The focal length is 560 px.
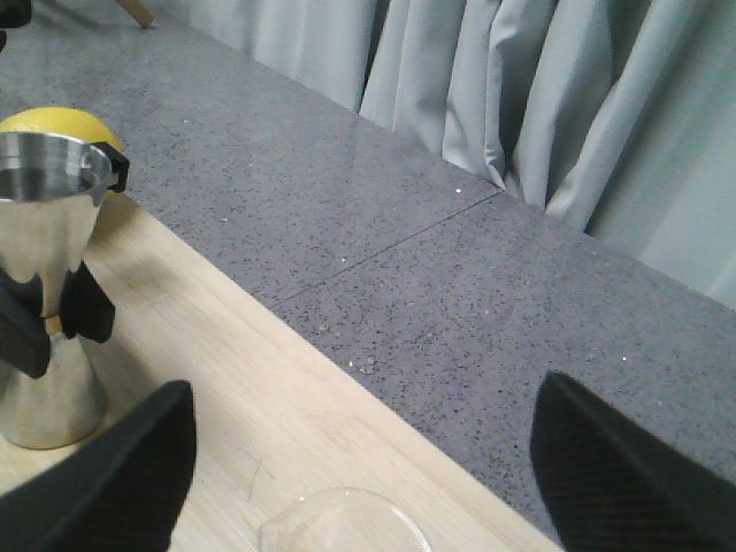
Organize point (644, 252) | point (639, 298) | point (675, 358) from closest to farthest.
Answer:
1. point (675, 358)
2. point (639, 298)
3. point (644, 252)

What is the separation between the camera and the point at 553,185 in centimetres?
53.7

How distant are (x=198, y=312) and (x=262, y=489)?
0.363ft

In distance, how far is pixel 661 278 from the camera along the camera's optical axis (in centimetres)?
48.2

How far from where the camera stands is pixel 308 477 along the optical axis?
0.779ft

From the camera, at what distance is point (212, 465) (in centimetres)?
23.3

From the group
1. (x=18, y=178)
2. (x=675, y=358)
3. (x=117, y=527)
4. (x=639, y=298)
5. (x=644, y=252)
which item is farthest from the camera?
(x=644, y=252)

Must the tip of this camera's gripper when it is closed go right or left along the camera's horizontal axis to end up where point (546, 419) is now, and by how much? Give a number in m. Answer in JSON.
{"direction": "right", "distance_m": 0.033}

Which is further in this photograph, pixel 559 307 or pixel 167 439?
pixel 559 307

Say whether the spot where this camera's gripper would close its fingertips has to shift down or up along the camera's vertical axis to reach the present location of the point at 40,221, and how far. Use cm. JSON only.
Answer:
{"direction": "up", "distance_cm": 4.4}

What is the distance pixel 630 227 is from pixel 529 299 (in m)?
0.18

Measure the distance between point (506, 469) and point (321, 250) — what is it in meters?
0.20

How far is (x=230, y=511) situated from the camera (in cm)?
21.9

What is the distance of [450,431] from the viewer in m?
0.30

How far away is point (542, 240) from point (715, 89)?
0.591 feet

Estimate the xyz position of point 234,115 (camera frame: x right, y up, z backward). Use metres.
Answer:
(-0.140, 0.150, -0.572)

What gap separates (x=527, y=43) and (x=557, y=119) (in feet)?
0.23

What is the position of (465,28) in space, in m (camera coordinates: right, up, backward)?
(0.087, 0.220, -0.529)

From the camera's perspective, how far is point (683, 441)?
0.33m

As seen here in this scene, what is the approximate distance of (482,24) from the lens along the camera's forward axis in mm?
505

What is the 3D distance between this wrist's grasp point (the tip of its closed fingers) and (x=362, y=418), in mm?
157

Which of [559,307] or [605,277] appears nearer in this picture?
[559,307]

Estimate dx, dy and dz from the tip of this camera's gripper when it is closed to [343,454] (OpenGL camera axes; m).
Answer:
(-0.014, -0.053, -0.133)

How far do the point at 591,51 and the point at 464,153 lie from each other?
0.16m

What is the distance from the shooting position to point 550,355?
1.205 ft

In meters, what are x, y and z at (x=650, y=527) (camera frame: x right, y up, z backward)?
(0.036, -0.034, -0.073)

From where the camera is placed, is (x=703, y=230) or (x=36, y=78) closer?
(x=703, y=230)
